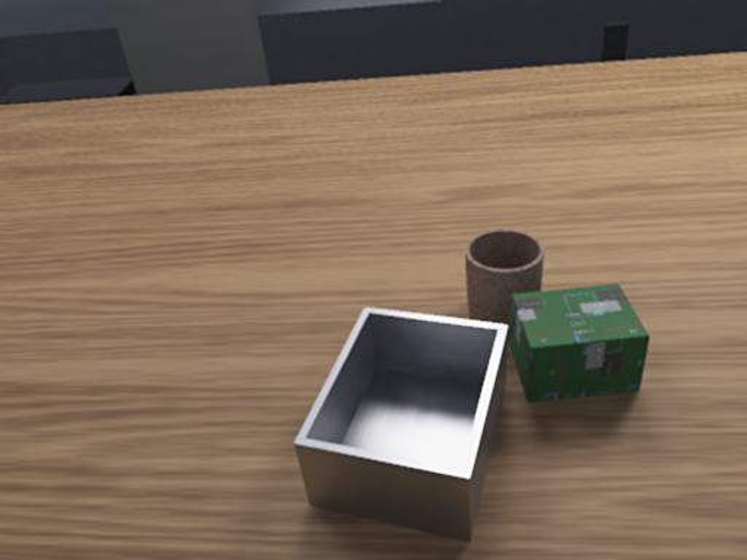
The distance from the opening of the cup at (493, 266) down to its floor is 4.6 centimetres.
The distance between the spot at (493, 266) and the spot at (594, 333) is 11.4 centimetres.
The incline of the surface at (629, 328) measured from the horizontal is 0 deg.
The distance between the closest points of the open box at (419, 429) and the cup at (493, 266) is 4.9 centimetres.
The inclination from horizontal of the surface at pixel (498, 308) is 88 deg.
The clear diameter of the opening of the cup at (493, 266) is 4.6 centimetres.
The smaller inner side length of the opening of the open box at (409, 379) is 7.9 centimetres.
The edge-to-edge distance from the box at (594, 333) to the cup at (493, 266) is 1.2 centimetres.
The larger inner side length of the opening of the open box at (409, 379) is 10.1 centimetres.
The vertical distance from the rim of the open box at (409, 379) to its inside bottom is 4.7 centimetres.
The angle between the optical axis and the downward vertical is 54 deg.
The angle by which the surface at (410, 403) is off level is 0 deg.
